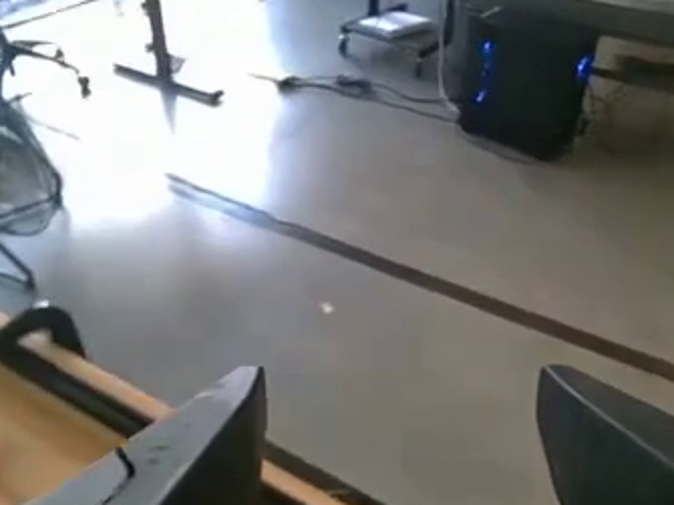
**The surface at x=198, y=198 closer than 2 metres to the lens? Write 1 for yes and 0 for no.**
0

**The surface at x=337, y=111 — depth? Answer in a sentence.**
The surface at x=337, y=111 lies at roughly 2.96 metres from the camera.

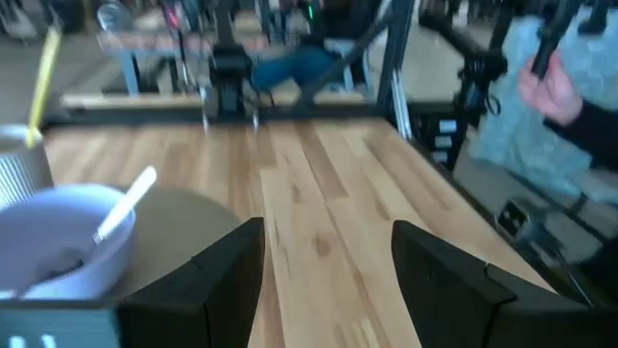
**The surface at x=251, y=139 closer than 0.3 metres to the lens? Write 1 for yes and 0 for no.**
0

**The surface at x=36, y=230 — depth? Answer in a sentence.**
The surface at x=36, y=230 lies at roughly 0.35 metres from the camera.

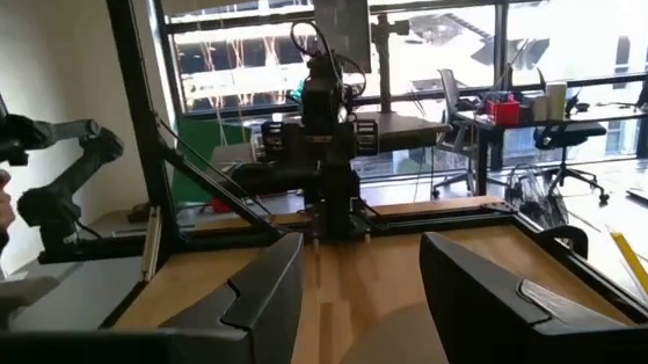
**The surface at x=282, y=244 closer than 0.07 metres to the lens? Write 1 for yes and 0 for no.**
0

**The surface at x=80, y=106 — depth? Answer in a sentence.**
The surface at x=80, y=106 lies at roughly 3.04 metres from the camera.

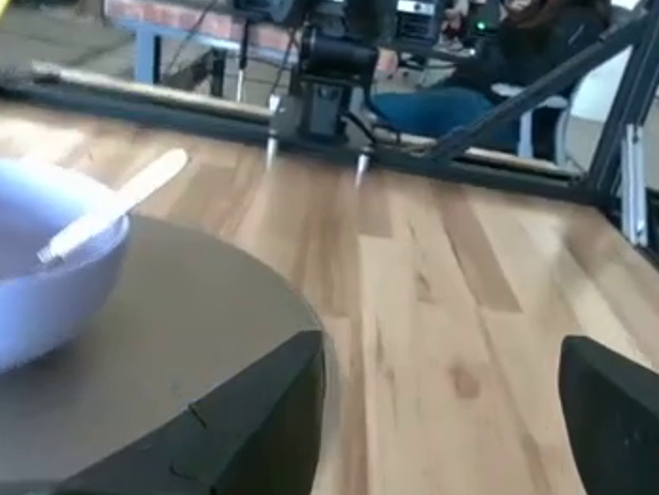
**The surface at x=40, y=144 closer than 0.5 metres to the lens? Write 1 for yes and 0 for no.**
0

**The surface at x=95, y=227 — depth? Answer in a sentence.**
The surface at x=95, y=227 lies at roughly 0.35 metres from the camera.

